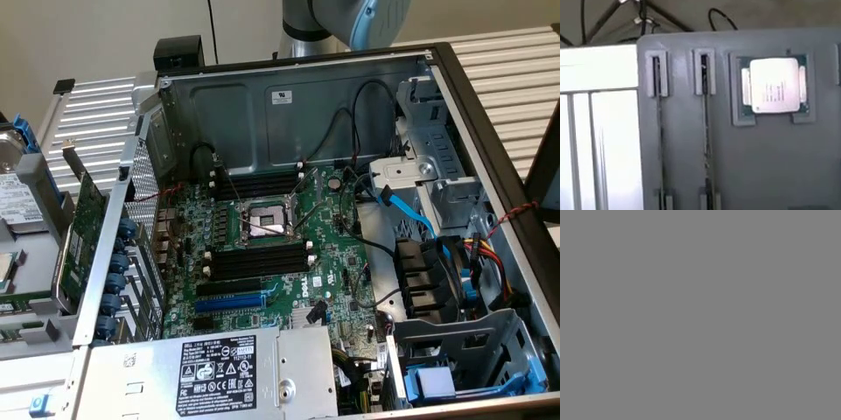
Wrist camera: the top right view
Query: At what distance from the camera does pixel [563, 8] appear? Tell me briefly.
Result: I'd estimate 1158 millimeters.
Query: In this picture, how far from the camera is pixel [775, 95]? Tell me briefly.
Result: 323 millimeters, roughly.
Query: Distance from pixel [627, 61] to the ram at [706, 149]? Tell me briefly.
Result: Somewhere around 96 millimeters.
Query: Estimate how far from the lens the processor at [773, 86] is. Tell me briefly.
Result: About 323 millimeters from the camera.
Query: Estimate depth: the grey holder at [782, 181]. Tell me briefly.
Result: Close to 340 millimeters.
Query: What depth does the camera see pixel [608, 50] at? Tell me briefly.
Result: Close to 335 millimeters.
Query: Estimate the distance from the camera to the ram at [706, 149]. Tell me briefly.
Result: About 329 millimeters.
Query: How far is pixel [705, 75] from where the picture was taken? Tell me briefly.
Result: Somewhere near 314 millimeters.
